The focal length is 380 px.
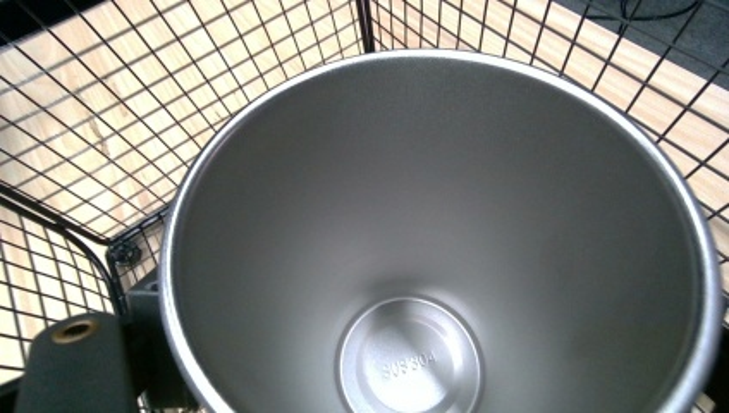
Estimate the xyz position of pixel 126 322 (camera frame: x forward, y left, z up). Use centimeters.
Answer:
(6.1, 3.9, -1.9)

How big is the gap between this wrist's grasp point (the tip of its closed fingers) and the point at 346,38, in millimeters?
228

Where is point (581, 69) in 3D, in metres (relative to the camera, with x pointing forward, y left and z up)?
(0.249, -0.146, 0.091)

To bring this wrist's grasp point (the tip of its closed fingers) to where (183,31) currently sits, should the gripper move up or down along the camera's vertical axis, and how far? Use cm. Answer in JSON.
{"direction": "up", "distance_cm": 16.0}

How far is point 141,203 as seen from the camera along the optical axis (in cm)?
23.9

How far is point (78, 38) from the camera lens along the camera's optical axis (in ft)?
1.120

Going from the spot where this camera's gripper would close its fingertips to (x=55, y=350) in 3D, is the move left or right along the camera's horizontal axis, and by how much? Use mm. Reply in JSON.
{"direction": "left", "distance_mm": 52}

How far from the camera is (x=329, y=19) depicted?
1.005 ft

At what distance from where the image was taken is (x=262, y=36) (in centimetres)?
30.8

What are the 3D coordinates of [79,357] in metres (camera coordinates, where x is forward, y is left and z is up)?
(0.051, 0.039, -0.021)

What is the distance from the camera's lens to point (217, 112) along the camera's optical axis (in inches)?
10.76

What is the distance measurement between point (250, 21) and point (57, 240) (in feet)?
0.727

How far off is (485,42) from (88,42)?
1.134ft

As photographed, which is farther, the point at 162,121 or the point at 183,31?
the point at 183,31

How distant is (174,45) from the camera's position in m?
0.319

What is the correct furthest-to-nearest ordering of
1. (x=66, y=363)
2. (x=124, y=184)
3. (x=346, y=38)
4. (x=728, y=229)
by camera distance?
1. (x=346, y=38)
2. (x=124, y=184)
3. (x=728, y=229)
4. (x=66, y=363)

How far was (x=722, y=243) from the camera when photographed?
0.184 m

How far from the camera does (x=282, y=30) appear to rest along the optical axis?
12.17 inches

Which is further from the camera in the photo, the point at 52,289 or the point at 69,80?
the point at 69,80

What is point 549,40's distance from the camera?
0.263 m

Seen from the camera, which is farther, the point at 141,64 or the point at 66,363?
the point at 141,64

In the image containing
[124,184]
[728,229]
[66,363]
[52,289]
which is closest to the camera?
[66,363]

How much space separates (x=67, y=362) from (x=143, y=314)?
0.013 m

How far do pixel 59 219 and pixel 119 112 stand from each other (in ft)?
0.416

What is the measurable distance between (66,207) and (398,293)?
24.6cm

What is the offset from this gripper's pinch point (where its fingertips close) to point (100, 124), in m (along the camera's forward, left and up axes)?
(0.171, 0.210, 0.069)

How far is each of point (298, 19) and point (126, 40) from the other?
159mm
